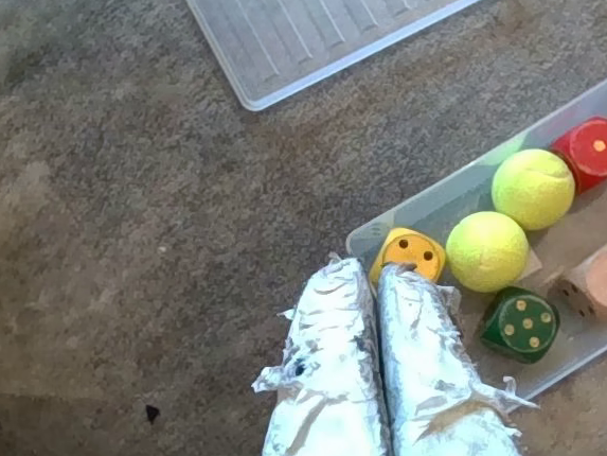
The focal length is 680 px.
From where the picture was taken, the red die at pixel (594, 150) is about 556 millimetres away.
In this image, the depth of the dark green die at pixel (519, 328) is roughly 542 millimetres.
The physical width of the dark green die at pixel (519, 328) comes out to 57 millimetres.
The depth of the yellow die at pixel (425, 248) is 547 millimetres.
